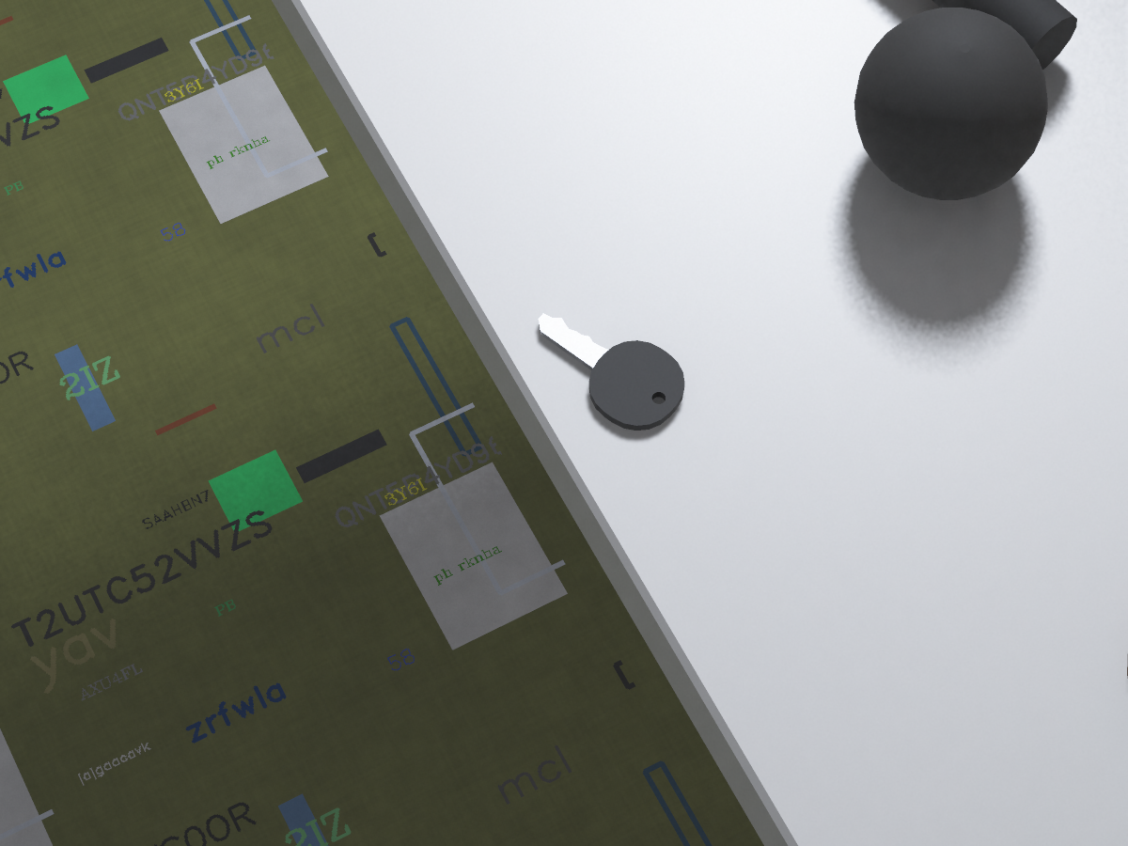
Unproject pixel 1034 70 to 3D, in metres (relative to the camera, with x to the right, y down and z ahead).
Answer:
(0.137, -0.102, 0.704)

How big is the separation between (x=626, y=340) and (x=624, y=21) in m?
0.12

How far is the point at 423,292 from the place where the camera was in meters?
1.71

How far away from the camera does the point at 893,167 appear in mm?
712

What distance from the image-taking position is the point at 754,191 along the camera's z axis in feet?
2.43

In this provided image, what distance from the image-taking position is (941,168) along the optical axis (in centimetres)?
70.2

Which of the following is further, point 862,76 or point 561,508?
point 561,508

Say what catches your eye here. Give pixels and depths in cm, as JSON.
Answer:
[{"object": "ball", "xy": [950, 103], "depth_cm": 69.3}]

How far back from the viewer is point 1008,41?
70.1 cm

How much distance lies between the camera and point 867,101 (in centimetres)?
70.9

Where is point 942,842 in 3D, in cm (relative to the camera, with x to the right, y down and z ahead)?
(10.1, 11.2, 64.9)

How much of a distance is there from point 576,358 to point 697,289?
44 millimetres

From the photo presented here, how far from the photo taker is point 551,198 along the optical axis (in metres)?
0.74

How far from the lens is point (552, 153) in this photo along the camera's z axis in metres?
0.75

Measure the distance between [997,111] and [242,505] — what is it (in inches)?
39.81

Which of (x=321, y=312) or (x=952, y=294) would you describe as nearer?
(x=952, y=294)

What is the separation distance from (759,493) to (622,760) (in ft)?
2.90
